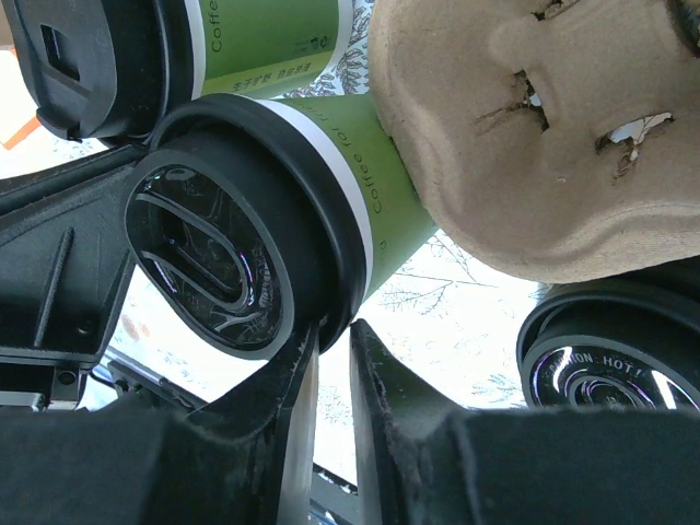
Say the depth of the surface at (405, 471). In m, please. 0.047
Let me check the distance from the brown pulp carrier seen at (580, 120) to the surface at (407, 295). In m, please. 0.134
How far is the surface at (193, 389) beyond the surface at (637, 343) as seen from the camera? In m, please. 0.354
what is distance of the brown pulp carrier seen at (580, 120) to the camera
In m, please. 0.156
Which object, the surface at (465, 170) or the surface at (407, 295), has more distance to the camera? surface at (407, 295)
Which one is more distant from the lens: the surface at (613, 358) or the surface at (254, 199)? surface at (613, 358)
